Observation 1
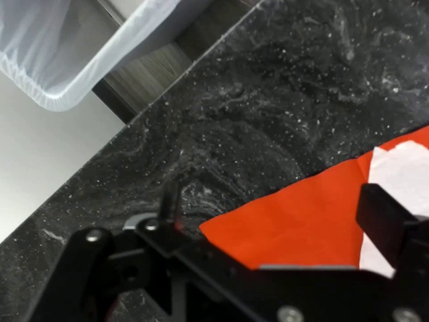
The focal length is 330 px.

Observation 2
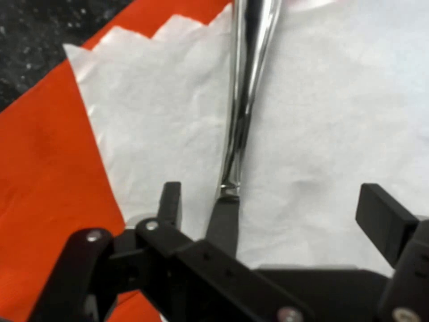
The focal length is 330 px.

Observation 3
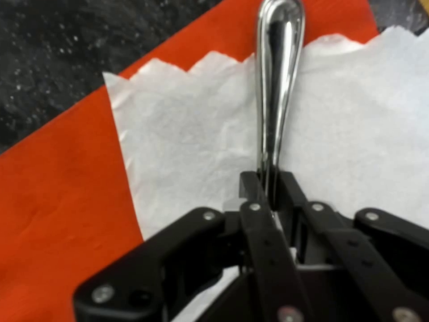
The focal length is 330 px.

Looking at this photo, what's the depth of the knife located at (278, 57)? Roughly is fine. 6 inches
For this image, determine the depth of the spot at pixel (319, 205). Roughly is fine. 5 inches
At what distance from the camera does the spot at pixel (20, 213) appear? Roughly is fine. 7 inches
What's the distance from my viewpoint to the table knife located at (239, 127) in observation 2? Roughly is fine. 6 inches
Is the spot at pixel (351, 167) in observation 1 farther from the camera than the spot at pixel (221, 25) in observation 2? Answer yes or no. Yes
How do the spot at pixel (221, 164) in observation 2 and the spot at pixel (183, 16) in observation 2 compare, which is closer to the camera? The spot at pixel (183, 16) in observation 2
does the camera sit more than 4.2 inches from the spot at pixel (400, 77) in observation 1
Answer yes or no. Yes
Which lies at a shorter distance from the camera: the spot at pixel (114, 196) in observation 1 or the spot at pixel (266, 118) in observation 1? The spot at pixel (266, 118) in observation 1
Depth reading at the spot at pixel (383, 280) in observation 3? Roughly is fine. 3 inches
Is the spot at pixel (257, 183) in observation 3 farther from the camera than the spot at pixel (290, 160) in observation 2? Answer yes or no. No
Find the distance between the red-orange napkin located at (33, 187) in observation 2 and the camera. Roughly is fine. 7 inches
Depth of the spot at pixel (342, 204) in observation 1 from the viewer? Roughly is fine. 10 inches
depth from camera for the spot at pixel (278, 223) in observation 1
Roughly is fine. 10 inches
